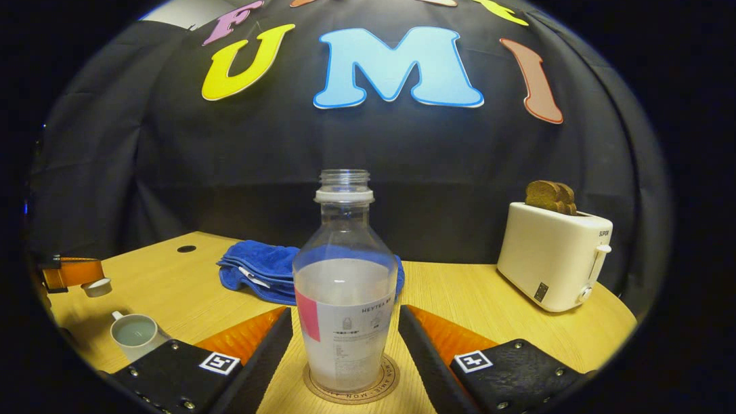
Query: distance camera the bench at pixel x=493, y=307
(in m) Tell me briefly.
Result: I'd estimate 0.231 m.
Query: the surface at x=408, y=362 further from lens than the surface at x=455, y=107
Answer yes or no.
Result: no
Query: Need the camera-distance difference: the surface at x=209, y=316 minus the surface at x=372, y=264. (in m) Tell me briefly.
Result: The surface at x=209, y=316 sits 0.086 m further back.
